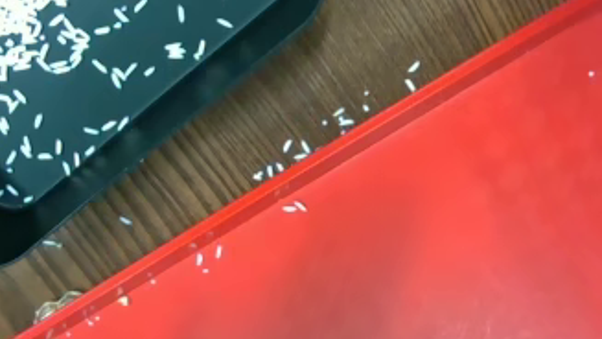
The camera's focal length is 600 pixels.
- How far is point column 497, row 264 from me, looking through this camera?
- Point column 497, row 264 sits about 29.2 centimetres away.
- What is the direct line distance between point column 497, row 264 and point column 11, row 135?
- Somewhere around 23.0 centimetres.
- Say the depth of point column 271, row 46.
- Somewhere near 22.4 centimetres.
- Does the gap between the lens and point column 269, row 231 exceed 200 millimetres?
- yes
